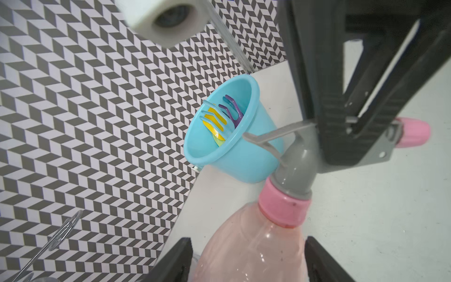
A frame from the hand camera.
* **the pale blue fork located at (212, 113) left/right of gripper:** Left.
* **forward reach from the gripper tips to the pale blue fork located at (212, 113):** 0.356 metres.
